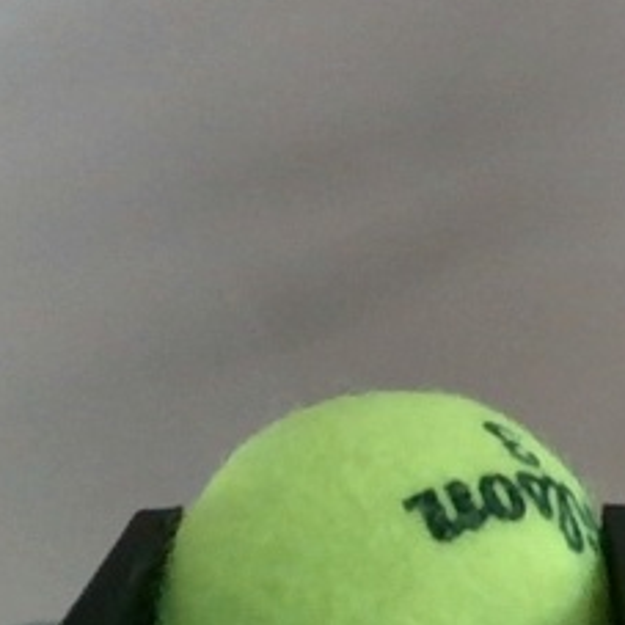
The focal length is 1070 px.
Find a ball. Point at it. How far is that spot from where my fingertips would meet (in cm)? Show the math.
Where the fingertips would meet: at (393, 549), depth ≈ 16.4 cm
Ball: at (384, 604), depth ≈ 12.4 cm
Ahead = object depth - fingertip depth = 12.4 - 16.4 = -4.0 cm
Right of the fingertips ≈ 0.2 cm
Down from the fingertips ≈ -0.8 cm
Total distance = sqrt(ahead^2 + right^2 + down^2) = sqrt((-4.0)^2 + 0.2^2 + (-0.8)^2) = 4.1 cm
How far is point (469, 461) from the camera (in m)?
0.14
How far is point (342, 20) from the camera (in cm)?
42.7
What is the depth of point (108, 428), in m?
0.51
